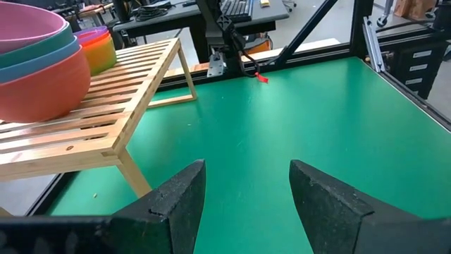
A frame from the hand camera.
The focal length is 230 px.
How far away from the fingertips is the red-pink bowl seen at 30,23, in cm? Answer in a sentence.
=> The distance from the fingertips to the red-pink bowl seen at 30,23 is 39.1 centimetres.
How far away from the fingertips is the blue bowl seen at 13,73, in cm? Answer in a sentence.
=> The distance from the fingertips to the blue bowl seen at 13,73 is 28.5 centimetres.
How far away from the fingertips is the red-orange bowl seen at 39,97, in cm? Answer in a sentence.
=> The distance from the fingertips to the red-orange bowl seen at 39,97 is 29.0 centimetres.
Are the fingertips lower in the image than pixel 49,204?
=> No.
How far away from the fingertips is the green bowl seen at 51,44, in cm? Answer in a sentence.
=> The distance from the fingertips to the green bowl seen at 51,44 is 28.9 centimetres.
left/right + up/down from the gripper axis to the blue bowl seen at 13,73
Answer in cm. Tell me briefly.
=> It's 24.0 centimetres left and 2.9 centimetres up.
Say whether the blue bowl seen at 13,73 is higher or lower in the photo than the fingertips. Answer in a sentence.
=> The blue bowl seen at 13,73 is higher in the photo.
